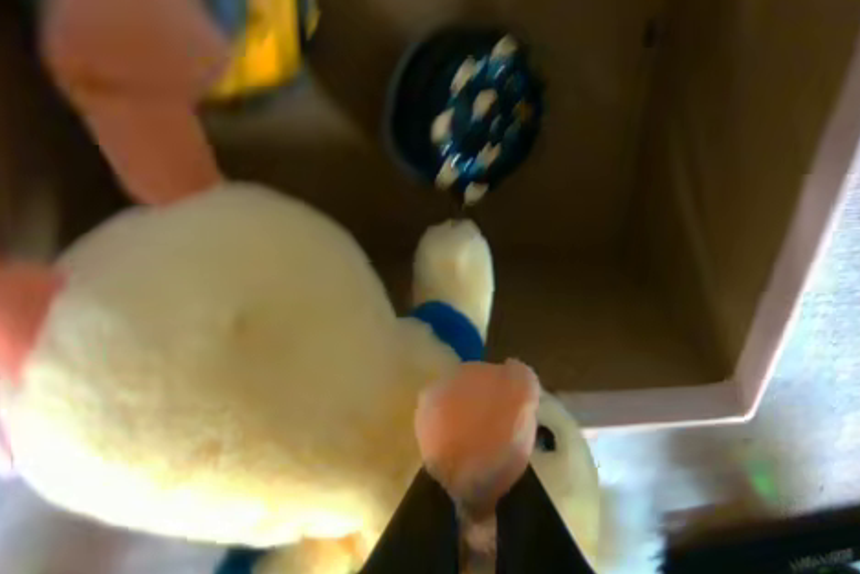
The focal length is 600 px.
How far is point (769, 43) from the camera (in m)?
0.150
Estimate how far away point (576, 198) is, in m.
0.233
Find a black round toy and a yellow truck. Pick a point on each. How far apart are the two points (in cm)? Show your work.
Black round toy: at (466, 107), depth ≈ 17.8 cm
Yellow truck: at (270, 15), depth ≈ 14.8 cm
Difference across the image ≈ 5.1 cm
Depth difference = 17.8 − 14.8 = 3.0 cm
Total distance = √(difference across the image² + depth difference²) = √(5.1² + 3.0²) = 5.9 cm
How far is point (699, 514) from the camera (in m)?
0.358
